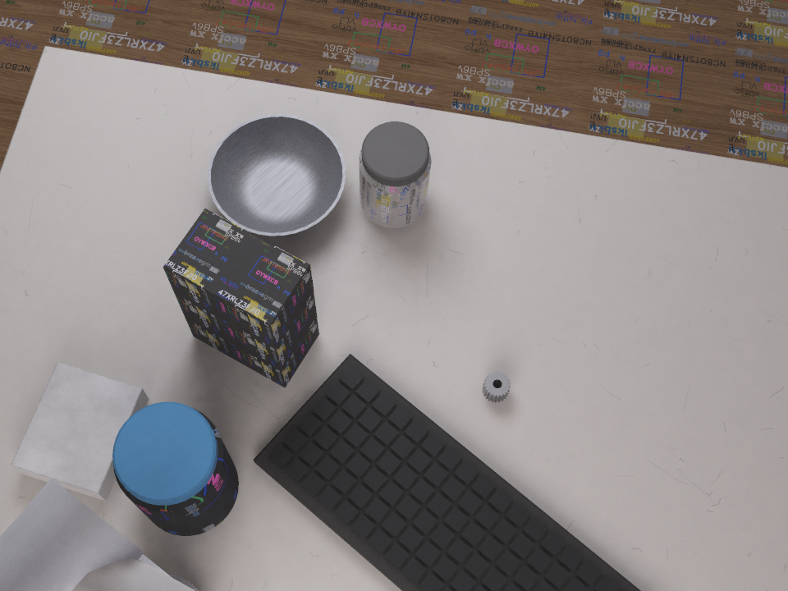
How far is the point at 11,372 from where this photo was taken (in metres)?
1.003

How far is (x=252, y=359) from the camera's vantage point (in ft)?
3.202

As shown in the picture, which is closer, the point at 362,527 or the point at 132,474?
the point at 132,474

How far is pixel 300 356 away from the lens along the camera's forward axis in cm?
99.8

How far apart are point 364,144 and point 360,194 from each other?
70 mm

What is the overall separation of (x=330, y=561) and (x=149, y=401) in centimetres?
21.9

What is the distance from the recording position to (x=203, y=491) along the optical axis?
84.9 centimetres

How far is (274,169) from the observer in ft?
3.553

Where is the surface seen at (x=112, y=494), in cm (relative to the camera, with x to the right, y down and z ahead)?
(-24.8, 17.5, 96.3)

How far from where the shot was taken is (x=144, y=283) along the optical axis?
103.9 cm

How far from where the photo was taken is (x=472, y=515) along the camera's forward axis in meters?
0.948

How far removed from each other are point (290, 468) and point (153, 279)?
0.231 m

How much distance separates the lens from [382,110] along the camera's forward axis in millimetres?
1115

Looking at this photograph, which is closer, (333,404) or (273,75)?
(333,404)

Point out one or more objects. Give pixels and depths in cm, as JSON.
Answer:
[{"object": "gear", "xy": [498, 382], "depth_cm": 99.6}]

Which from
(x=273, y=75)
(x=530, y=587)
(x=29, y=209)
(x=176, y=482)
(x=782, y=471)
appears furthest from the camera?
(x=273, y=75)

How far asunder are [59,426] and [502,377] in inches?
15.45

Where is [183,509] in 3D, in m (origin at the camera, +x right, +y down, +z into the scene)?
(-0.163, 0.166, 0.848)
